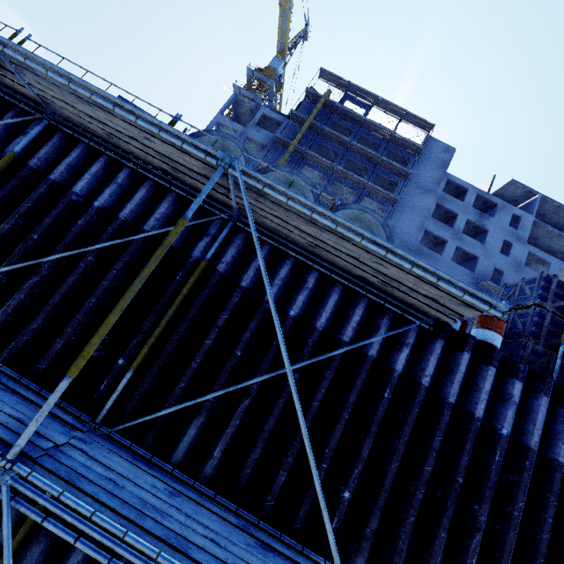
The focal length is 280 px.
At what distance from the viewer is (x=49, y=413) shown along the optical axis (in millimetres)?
3822

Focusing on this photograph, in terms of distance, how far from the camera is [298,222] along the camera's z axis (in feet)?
14.0

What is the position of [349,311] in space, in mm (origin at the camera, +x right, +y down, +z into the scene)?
(1202, 526, 5027)

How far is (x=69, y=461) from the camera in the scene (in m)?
3.14

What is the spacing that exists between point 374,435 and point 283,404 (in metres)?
1.53

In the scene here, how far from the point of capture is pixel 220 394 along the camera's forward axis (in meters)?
4.47

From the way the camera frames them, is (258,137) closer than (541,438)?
No

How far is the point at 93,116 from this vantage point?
4590 millimetres

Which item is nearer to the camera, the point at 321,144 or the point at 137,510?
the point at 137,510

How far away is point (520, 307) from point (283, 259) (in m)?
6.05

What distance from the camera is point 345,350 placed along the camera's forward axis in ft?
15.4

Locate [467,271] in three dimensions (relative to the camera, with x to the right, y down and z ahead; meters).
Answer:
(20.99, -1.15, 31.91)

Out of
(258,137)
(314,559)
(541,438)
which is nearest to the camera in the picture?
(314,559)

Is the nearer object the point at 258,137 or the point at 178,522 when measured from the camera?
the point at 178,522

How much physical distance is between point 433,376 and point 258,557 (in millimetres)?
3632

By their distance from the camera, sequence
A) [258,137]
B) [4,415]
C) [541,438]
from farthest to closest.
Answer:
[258,137], [541,438], [4,415]

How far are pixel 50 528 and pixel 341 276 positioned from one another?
4.68 metres

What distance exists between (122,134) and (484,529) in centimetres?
848

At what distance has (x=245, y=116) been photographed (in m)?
38.1

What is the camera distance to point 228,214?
16.9 ft

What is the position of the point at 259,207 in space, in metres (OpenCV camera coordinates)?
(-0.36, -1.18, 4.48)

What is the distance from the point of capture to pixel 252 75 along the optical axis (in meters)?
49.9

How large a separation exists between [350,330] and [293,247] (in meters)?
1.76
